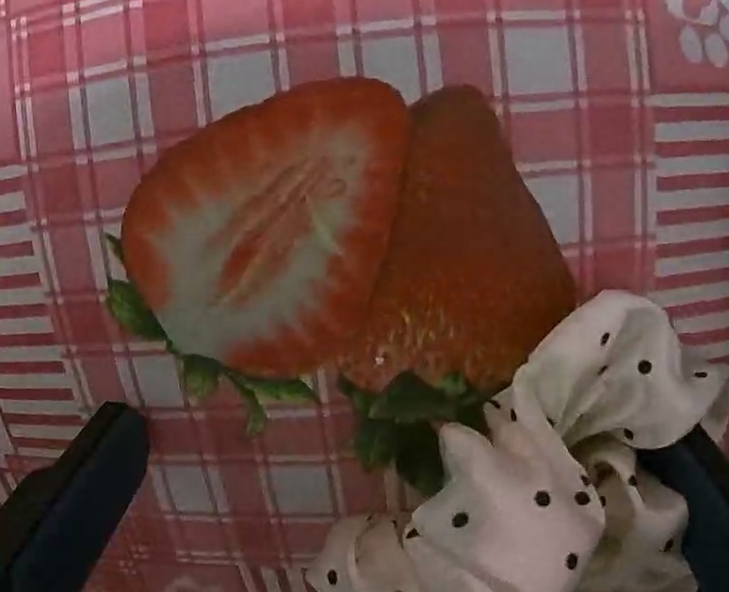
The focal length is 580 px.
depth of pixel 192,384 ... 11.1 cm
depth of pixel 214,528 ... 12.3 cm
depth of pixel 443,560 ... 8.4 cm
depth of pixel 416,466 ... 11.6 cm
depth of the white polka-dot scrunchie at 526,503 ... 8.1 cm
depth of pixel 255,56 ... 9.2 cm
